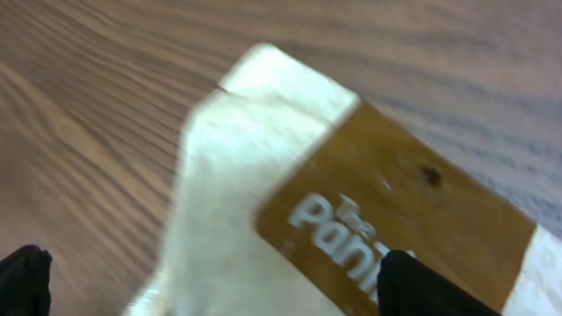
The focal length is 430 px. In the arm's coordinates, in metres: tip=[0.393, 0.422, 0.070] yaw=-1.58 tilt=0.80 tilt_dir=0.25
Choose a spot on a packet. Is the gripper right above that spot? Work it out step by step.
Packet: at (288, 294)
Where the gripper would land: (275, 268)
Error right in the picture ≈ 0.005 m
Error up in the picture ≈ -0.009 m
Picture right, in the arm's axes = (cos(yaw), sin(yaw)) = (cos(-1.58), sin(-1.58)) = (-0.009, -1.000)
Picture up, in the arm's axes = (-sin(yaw), cos(yaw)) = (1.000, -0.009)
Move = error right * picture right + error up * picture up = 0.005 * (-0.009, -1.000) + (-0.009) * (1.000, -0.009) = (-0.009, -0.005) m
Target = tip + move = (0.393, 0.422) + (-0.009, -0.005) = (0.384, 0.417) m
Length of the move = sqrt((-0.009)^2 + (-0.005)^2) = 0.010 m
Lined up (within 0.02 m)? 0.010 < 0.02, so yes
